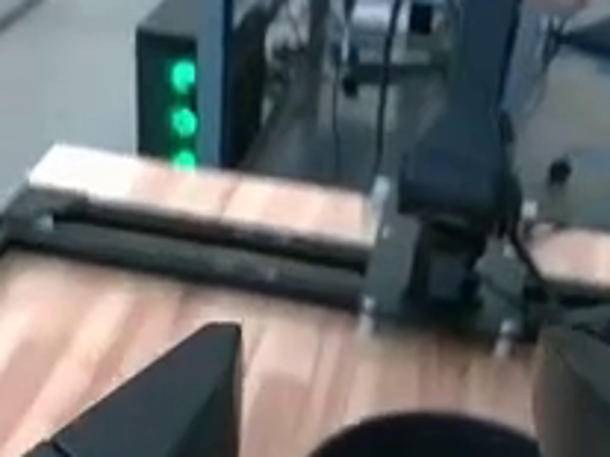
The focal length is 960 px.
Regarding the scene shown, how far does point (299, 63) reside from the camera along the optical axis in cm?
284.3

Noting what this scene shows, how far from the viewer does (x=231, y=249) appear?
82.8cm

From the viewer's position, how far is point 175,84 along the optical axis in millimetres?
2313

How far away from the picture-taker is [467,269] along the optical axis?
74.9 cm

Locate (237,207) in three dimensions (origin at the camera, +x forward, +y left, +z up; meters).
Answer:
(0.888, 0.063, 0.020)

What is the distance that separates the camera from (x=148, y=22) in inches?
92.44

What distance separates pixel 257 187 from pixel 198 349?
83.0 centimetres

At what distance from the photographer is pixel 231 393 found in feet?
0.303

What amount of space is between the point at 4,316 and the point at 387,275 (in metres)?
0.305

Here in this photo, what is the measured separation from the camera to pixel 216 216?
33.90 inches

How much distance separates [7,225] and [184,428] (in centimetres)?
78.8

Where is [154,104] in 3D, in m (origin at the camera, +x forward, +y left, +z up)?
(2.371, 0.373, 0.308)

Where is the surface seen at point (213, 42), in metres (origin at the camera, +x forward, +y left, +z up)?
(2.016, 0.193, 0.393)

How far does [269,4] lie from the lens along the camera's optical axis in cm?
227.7

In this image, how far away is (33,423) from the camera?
655 mm

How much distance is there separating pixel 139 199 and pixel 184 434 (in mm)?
816

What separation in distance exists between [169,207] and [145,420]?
0.801 meters
